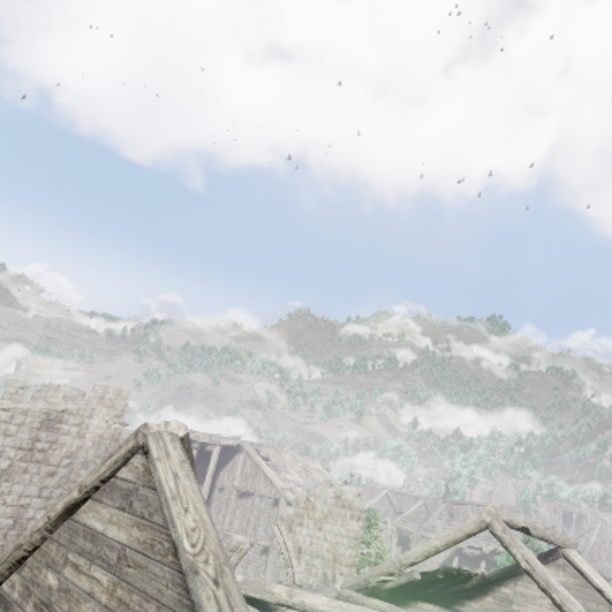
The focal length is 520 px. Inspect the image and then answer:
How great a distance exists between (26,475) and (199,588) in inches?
878

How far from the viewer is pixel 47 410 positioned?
2448cm

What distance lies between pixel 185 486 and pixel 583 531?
41.7 m

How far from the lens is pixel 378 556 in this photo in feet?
76.2

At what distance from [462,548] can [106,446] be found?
27240 millimetres

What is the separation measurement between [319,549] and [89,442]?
1345cm

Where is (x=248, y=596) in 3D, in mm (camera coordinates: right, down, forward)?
(-1326, 6902, 11560)

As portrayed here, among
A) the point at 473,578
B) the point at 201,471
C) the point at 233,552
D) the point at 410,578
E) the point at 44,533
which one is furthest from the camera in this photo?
the point at 201,471

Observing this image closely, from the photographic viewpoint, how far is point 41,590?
7368mm

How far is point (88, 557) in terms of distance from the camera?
6708 millimetres

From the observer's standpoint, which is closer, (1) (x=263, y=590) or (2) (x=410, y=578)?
(1) (x=263, y=590)

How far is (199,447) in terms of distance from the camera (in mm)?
35428

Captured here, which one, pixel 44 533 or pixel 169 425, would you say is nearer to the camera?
pixel 169 425

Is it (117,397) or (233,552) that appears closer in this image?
(233,552)

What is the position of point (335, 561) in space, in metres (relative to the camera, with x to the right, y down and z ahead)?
(1.02, 8.68, 16.31)

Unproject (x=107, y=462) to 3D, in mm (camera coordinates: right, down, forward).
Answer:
(-2558, 2154, 7074)

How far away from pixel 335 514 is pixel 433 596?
4.36 meters

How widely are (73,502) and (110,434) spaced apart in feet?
61.9

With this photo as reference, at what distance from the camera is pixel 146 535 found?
590cm

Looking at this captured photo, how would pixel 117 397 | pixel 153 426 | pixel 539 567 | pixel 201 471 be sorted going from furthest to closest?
pixel 201 471 → pixel 117 397 → pixel 539 567 → pixel 153 426

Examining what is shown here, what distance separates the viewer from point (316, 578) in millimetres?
16406

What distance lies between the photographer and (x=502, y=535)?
37.8ft

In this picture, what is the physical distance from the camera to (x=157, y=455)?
20.7 ft
